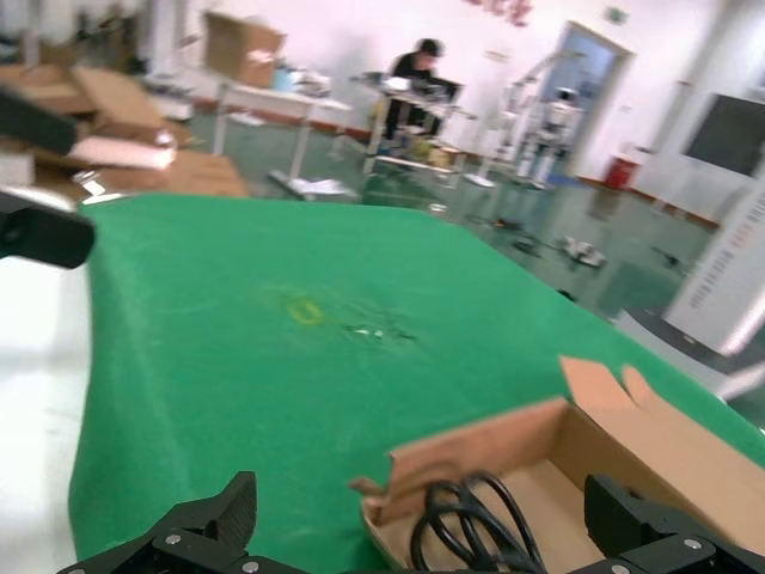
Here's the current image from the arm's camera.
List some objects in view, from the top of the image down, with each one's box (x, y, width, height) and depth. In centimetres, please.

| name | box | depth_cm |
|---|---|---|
| open cardboard box | [204, 12, 82, 76] | 296.5 |
| humanoid robot | [465, 50, 121, 138] | 569.8 |
| humanoid robot | [516, 88, 66, 101] | 549.8 |
| black wall screen | [685, 94, 80, 82] | 603.3 |
| red bin | [605, 157, 34, 33] | 683.0 |
| white table | [0, 257, 91, 317] | 35.4 |
| open cardboard box | [355, 358, 410, 216] | 37.2 |
| black cable | [410, 471, 136, 103] | 29.2 |

